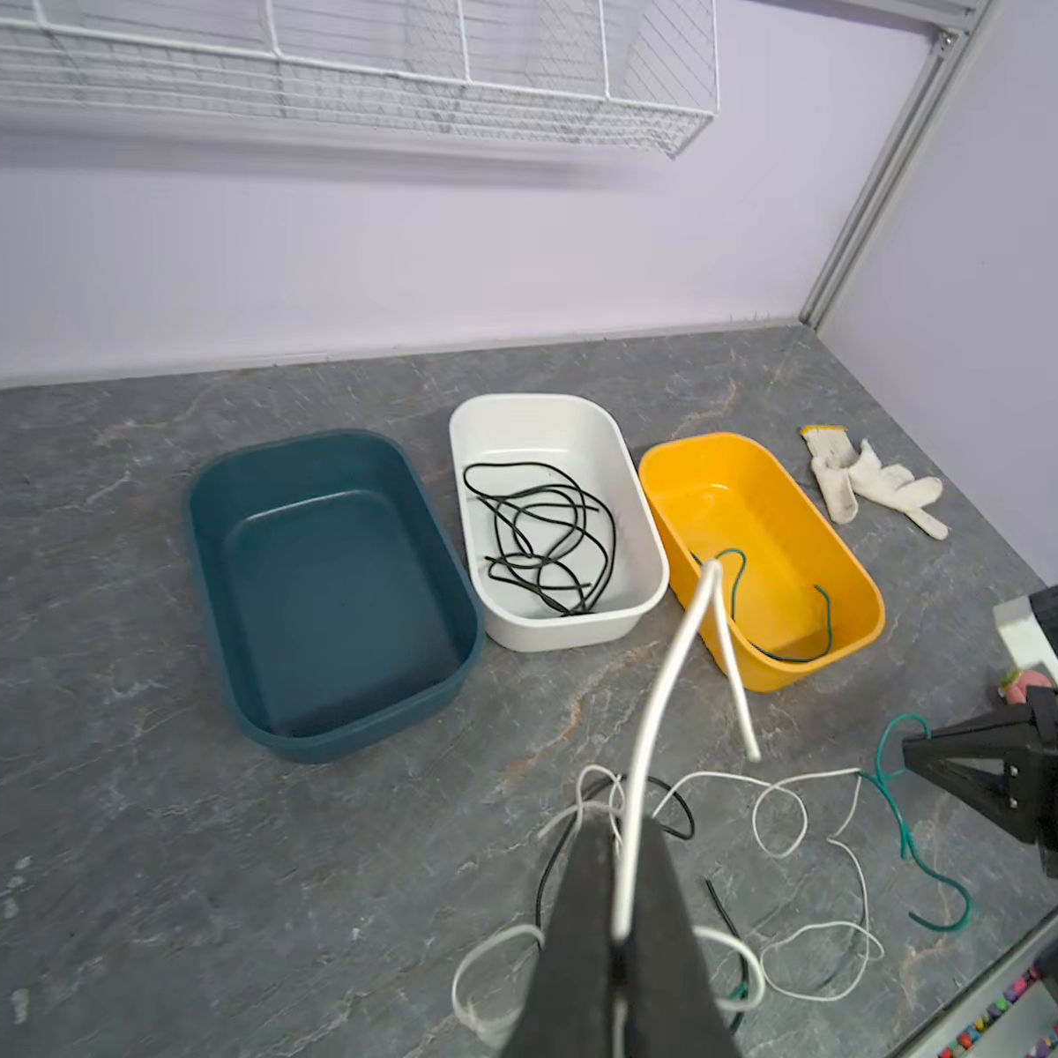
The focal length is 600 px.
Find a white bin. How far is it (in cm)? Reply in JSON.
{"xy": [503, 428], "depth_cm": 60.0}
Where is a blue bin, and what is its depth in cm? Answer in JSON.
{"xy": [345, 619], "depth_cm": 47.1}
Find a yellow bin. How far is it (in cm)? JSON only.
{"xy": [727, 497], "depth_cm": 65.6}
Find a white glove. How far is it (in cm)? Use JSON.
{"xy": [880, 482], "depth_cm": 71.9}
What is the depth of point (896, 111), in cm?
79.0
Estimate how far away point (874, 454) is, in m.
0.734
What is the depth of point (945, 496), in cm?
76.0
